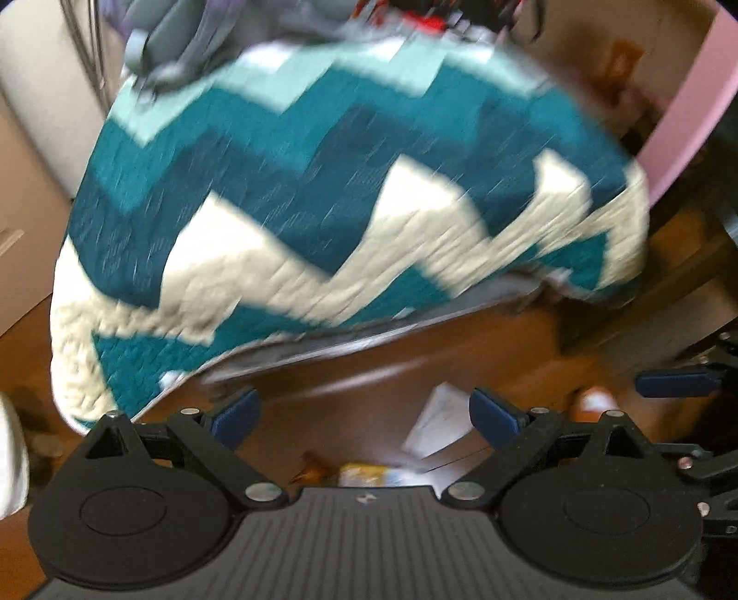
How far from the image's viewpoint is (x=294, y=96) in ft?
0.975

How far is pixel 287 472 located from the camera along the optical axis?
0.494m

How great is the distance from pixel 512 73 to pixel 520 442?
1.542 ft

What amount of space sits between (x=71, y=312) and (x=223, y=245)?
14.4 cm

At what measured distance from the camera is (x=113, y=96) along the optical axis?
36.5 centimetres

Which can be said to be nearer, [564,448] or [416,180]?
[564,448]

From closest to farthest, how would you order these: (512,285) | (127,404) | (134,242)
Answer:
(134,242) → (127,404) → (512,285)

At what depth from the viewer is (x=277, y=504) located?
5.4cm

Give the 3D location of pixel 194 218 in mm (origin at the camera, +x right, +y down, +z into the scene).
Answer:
(-123, -64, 223)

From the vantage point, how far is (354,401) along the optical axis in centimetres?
55.1

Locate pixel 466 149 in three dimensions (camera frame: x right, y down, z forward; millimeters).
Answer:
(87, -135, 268)

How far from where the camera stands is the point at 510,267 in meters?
0.366

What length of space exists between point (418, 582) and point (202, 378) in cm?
48.1

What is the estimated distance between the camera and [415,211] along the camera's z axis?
0.795 ft

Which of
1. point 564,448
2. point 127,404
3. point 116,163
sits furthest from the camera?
point 127,404

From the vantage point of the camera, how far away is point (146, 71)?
289 millimetres

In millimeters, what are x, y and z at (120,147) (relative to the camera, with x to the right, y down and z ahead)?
(-255, -166, 265)

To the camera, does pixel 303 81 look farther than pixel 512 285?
No

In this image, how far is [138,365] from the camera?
0.280 m

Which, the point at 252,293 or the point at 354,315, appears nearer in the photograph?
the point at 252,293

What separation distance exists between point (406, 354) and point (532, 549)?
1.814 ft

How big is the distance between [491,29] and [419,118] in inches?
14.65

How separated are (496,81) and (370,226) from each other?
0.289 m
